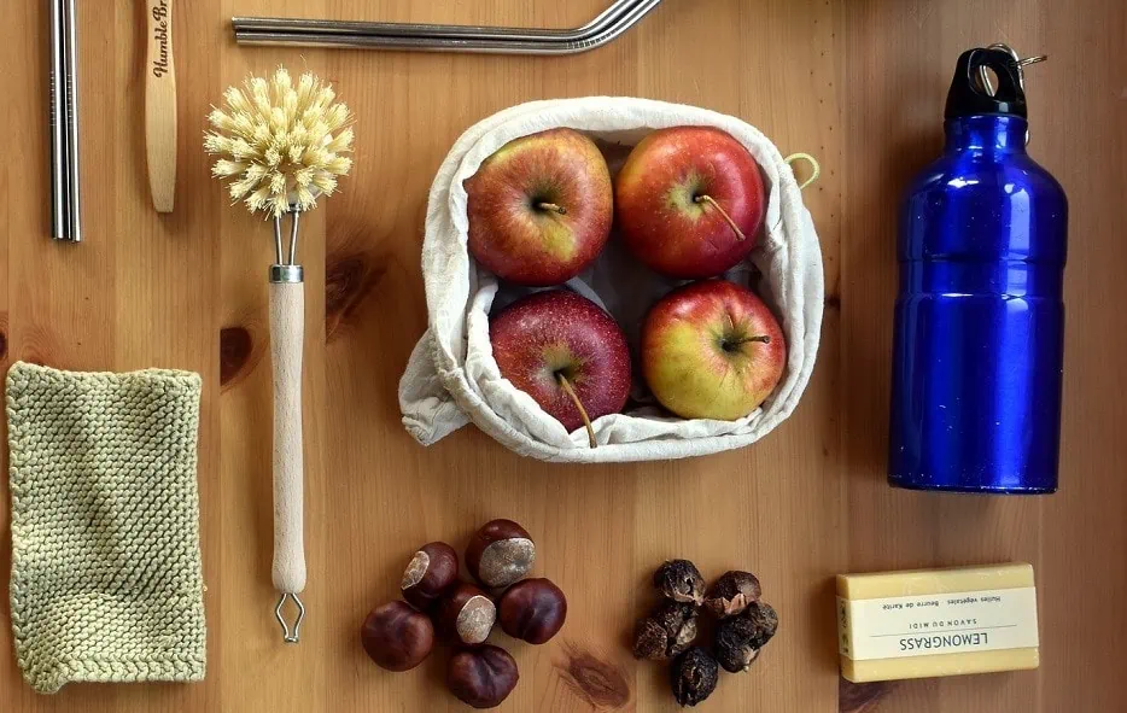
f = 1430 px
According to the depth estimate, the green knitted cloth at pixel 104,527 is 65.5 centimeters from the camera.
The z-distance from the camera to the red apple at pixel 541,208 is 62.0 centimeters.
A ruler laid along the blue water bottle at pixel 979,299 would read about 20.4 centimeters.
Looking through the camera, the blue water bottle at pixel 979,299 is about 64.9 centimeters away.
